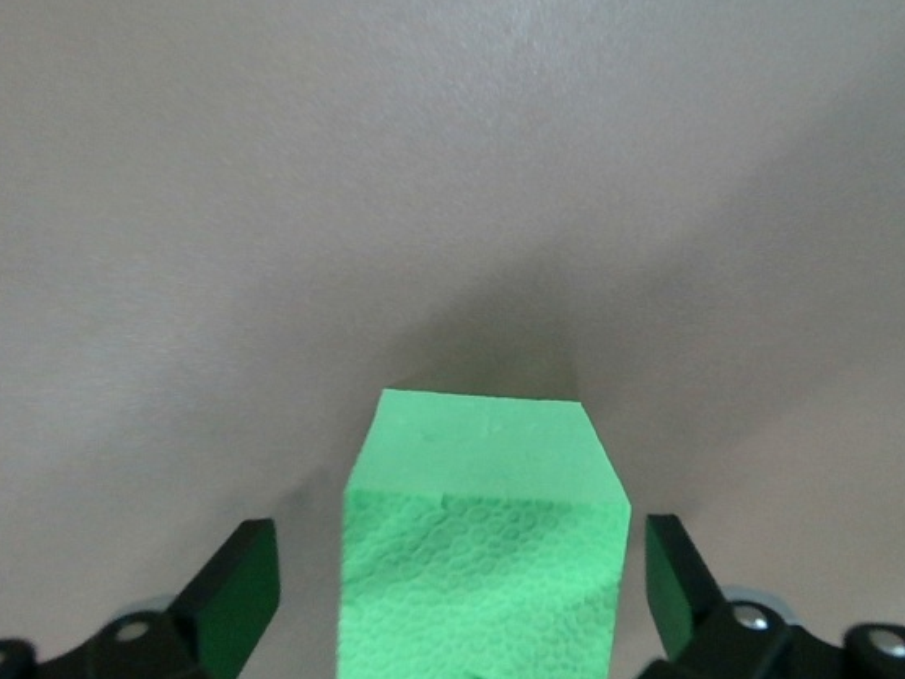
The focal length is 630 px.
How far are the tips of the gripper jaws from the green block in millimeters?
40 millimetres from the fingertips.
